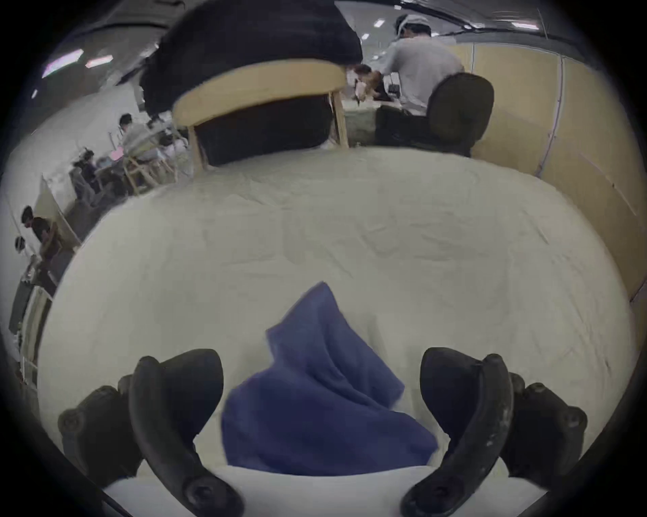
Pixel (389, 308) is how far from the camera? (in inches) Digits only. 5.6
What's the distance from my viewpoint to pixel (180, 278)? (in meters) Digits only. 0.176
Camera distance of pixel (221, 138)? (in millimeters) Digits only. 409
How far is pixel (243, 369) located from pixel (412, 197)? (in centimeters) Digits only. 28.3
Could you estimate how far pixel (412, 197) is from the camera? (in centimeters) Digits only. 25.0
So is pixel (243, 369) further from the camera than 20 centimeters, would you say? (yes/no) No.
